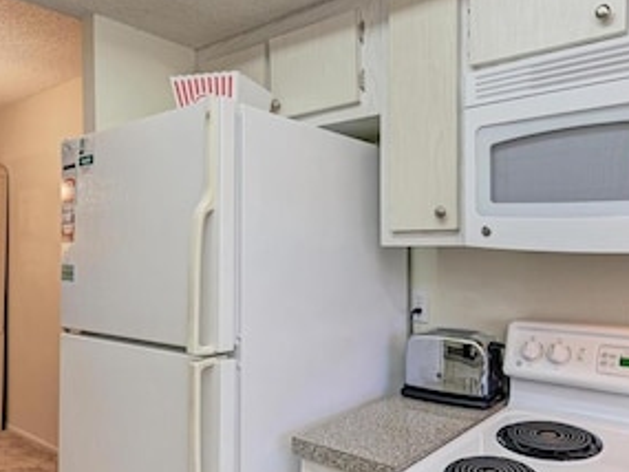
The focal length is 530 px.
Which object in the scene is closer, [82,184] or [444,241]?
[444,241]

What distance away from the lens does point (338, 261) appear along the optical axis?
151 cm

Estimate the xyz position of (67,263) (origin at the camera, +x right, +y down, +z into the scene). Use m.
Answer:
(-0.69, 0.08, 1.71)

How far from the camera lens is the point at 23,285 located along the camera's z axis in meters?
4.29

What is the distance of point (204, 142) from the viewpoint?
127 cm

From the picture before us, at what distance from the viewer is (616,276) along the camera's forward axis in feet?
4.32

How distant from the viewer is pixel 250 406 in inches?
50.4

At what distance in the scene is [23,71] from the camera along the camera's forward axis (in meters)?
3.57

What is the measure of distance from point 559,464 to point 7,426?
4.38 m

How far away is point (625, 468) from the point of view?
1012 millimetres

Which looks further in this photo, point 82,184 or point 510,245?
point 82,184

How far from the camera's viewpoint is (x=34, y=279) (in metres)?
4.15

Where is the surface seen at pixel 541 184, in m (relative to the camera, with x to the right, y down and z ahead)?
(0.54, -0.12, 1.17)

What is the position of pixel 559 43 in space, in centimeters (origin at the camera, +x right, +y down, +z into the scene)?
(56, -44, 113)

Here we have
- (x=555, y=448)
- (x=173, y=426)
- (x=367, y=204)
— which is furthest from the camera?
(x=367, y=204)

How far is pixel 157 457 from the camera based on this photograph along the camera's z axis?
4.45 feet

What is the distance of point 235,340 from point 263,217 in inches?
11.7

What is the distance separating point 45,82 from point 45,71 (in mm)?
265

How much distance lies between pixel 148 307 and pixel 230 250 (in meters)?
0.28

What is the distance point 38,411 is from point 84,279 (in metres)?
2.88

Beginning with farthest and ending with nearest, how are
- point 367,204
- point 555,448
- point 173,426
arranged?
point 367,204 > point 173,426 > point 555,448

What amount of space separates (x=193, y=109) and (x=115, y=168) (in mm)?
343

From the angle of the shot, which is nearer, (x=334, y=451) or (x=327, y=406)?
(x=334, y=451)
